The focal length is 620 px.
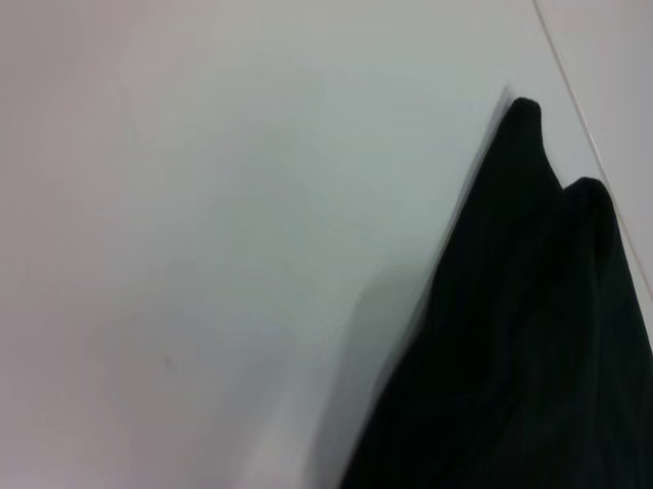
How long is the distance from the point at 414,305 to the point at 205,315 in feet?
0.293

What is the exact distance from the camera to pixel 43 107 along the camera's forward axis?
12.4 centimetres

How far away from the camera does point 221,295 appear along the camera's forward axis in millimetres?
154

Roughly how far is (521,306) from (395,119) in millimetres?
83

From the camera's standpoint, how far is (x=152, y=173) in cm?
14.2

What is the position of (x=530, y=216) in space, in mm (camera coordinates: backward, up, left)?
(-261, 13, -88)

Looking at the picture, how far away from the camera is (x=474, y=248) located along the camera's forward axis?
0.789ft

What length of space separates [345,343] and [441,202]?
7.5cm

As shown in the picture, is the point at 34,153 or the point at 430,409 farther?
the point at 430,409

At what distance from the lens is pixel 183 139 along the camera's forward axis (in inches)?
5.85

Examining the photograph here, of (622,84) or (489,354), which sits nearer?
(489,354)

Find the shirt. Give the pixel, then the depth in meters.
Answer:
(532, 337), 0.222 meters

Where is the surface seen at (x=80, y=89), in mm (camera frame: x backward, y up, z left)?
(-130, 33, 50)

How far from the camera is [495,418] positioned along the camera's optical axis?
200mm

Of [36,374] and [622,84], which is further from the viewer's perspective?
[622,84]

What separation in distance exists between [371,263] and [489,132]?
0.330 ft

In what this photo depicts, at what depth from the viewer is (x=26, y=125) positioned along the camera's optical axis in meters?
0.122

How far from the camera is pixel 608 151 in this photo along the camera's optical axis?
14.74 inches
